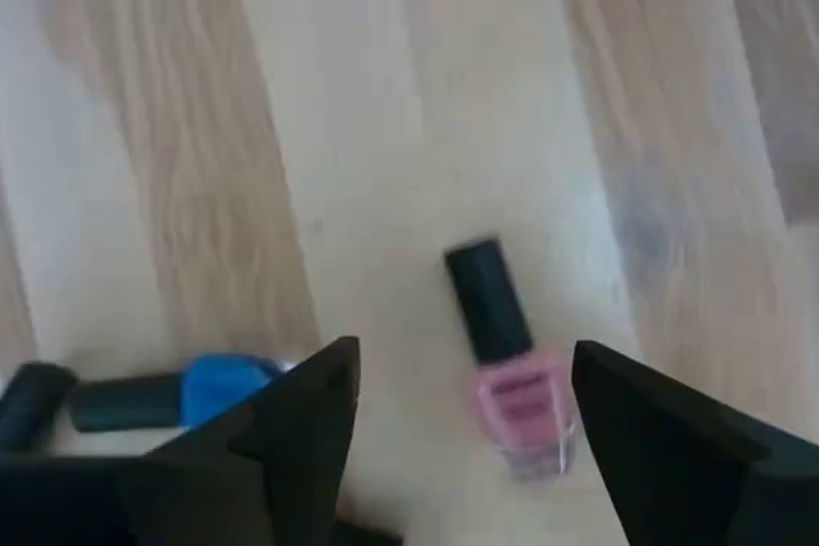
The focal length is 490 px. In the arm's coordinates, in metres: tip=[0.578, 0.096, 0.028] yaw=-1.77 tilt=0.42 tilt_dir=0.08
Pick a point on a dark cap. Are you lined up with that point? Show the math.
Dark cap: pixel (499, 334)
Where the gripper would land: (472, 344)
Offset right in the image ~ 0.007 m
Offset up in the image ~ 0.004 m
Image right, in the arm's axes = (cos(yaw), sin(yaw)) = (cos(-1.77), sin(-1.77)) = (-0.198, -0.980)
Image up, in the arm's axes = (-sin(yaw), cos(yaw)) = (0.980, -0.198)
Move = offset right * image right + offset up * image up = 0.007 * (-0.198, -0.980) + 0.004 * (0.980, -0.198) = (0.003, -0.008) m
Goal = tip + move = (0.578, 0.096) + (0.003, -0.008) = (0.581, 0.088) m
Distance to move = sqrt(0.003**2 + (-0.008)**2) = 0.009 m
Lined up (within 0.02 m)? 0.009 < 0.02, so yes
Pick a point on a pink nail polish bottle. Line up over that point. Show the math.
Pink nail polish bottle: pixel (522, 399)
Where the gripper would land: (472, 344)
Offset right in the image ~ 0.014 m
Offset up in the image ~ -0.014 m
Image right, in the arm's axes = (cos(yaw), sin(yaw)) = (cos(-1.77), sin(-1.77)) = (-0.198, -0.980)
Image up, in the arm's axes = (-sin(yaw), cos(yaw)) = (0.980, -0.198)
Move = offset right * image right + offset up * image up = 0.014 * (-0.198, -0.980) + (-0.014) * (0.980, -0.198) = (-0.016, -0.011) m
Goal = tip + move = (0.578, 0.096) + (-0.016, -0.011) = (0.562, 0.085) m
Distance to move = sqrt((-0.016)**2 + (-0.011)**2) = 0.019 m
Lined up before the move (within 0.02 m)? 0.019 < 0.02, so yes
